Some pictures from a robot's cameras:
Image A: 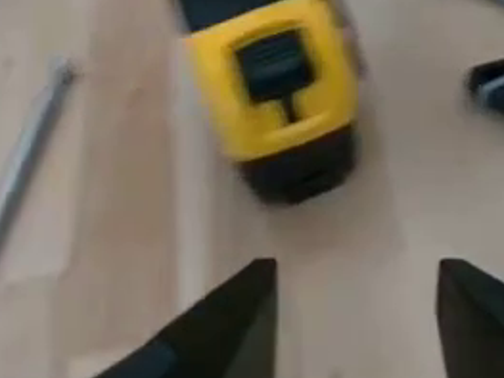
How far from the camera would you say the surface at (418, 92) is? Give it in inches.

Approximately 10.0 in.

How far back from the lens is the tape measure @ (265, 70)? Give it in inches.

Approximately 7.5 in.

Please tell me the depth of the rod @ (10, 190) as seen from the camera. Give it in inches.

Approximately 11.0 in.

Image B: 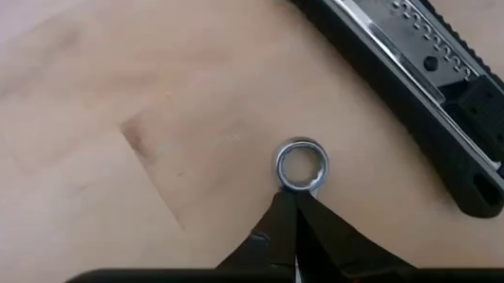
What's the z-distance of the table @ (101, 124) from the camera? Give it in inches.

Approximately 4.2 in.

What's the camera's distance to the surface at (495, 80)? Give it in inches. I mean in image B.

Approximately 3.7 in.

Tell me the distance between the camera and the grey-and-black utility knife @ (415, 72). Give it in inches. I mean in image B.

Approximately 3.7 in.

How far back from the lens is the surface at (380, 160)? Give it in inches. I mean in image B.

Approximately 4.3 in.

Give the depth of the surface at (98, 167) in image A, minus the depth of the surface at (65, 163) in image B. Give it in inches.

6.8 in.

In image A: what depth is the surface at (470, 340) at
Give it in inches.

Approximately 3.4 in.

